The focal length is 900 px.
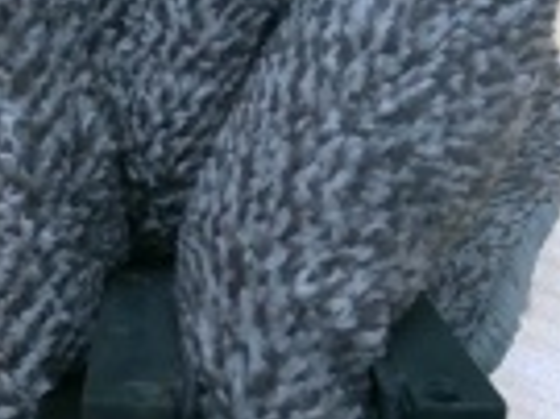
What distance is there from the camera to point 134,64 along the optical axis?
80 mm

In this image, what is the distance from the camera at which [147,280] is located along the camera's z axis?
87 mm

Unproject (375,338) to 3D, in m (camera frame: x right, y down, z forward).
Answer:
(0.008, 0.011, 0.079)

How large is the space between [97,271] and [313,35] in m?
0.029

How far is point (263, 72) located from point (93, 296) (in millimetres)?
26

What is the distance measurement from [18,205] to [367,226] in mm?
30

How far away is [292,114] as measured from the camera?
0.077 m

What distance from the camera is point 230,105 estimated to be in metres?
0.082

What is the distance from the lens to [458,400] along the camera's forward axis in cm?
7.3

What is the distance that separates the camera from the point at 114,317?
0.264ft

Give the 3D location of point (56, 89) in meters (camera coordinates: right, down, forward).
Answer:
(-0.019, -0.010, 0.076)

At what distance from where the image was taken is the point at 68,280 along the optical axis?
8.0cm

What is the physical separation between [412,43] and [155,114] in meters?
0.023

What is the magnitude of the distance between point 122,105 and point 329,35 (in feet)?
0.063

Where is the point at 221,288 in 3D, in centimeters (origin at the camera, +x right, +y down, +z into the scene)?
(-0.5, 0.7, 7.7)

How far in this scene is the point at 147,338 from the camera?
0.256 feet

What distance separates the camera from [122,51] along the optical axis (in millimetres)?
80
